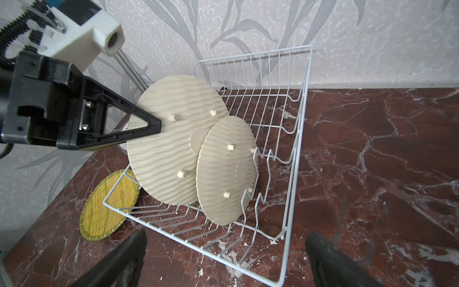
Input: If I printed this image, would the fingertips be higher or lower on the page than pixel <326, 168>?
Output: lower
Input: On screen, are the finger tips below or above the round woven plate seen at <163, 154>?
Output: below
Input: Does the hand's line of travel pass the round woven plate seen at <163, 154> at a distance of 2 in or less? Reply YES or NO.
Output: NO
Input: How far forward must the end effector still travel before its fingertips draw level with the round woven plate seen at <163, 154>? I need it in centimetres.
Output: approximately 11.4 cm
